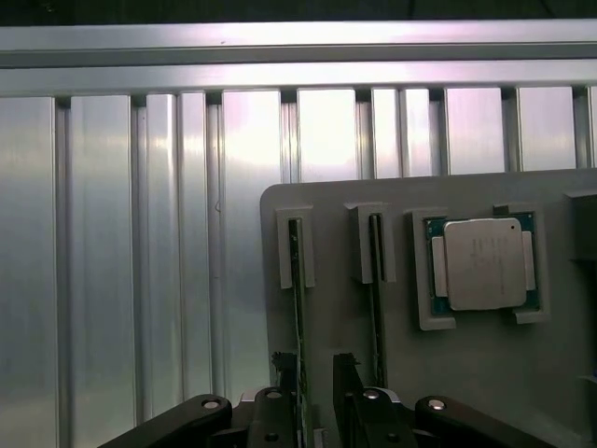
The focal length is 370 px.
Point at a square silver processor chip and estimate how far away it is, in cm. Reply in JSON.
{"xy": [483, 247], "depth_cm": 17.3}
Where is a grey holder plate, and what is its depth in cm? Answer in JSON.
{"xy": [517, 372], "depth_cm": 18.5}
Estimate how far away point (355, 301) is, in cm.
18.3
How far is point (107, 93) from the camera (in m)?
0.197
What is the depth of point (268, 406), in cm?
10.3
